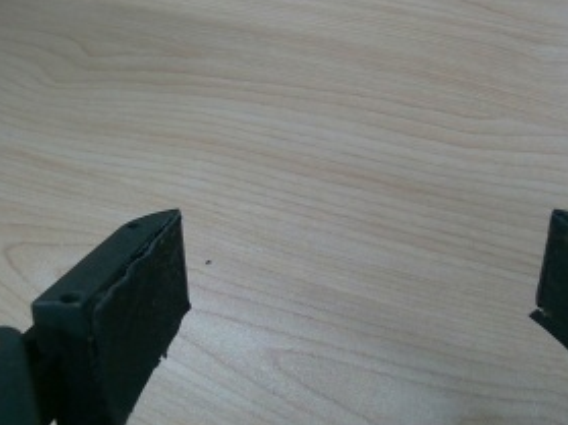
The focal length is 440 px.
1. How much deeper does the point at column 349, row 149 sit in the image than the point at column 485, row 247? Answer in cm. Format: JSON
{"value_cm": 3.7}
2. Give me the range from the camera to the point at column 214, row 21. Answer in cm. Format: JSON
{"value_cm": 26.3}
3. I need the actual distance from the point at column 214, row 21 to the point at column 169, row 304, not the on-screen one. Answer in cm. Format: JSON
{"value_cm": 21.7}
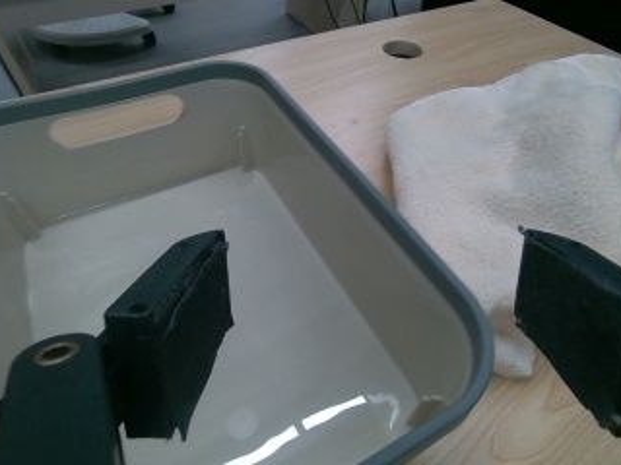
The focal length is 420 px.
4. Give me the range from the camera to the point at column 321, row 436. Answer in cm. Format: JSON
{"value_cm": 21.2}
5. I need the actual distance from the point at column 57, row 262 to the point at column 171, row 376, not the on-screen one. Answer in cm. Format: JSON
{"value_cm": 25.5}
